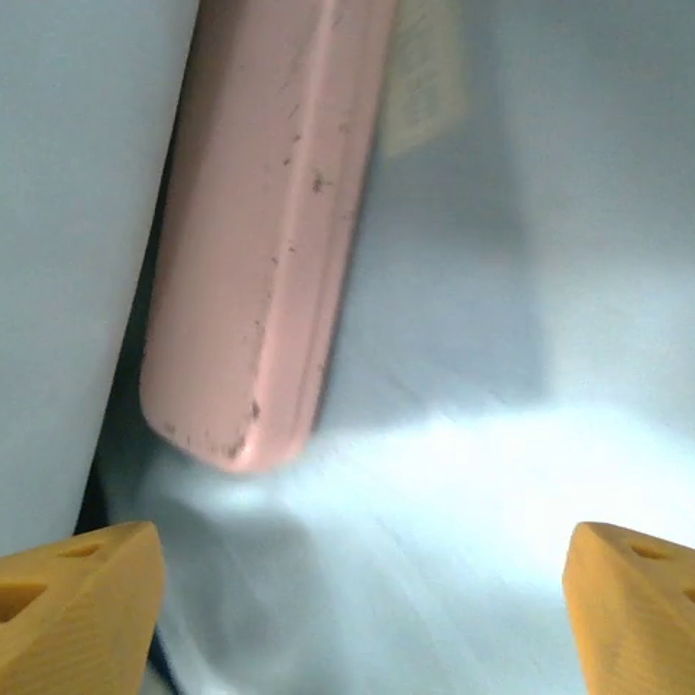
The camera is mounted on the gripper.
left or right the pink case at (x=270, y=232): left
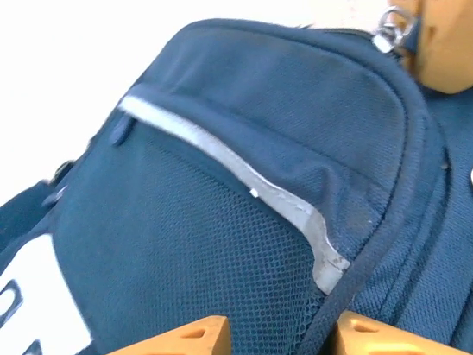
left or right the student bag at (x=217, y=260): left
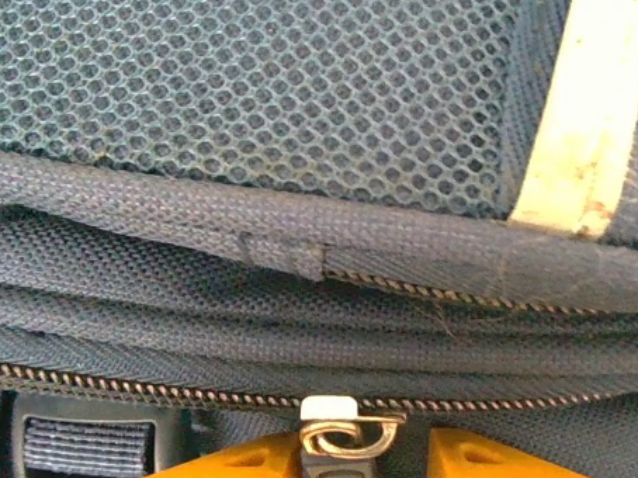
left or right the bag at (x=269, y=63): left
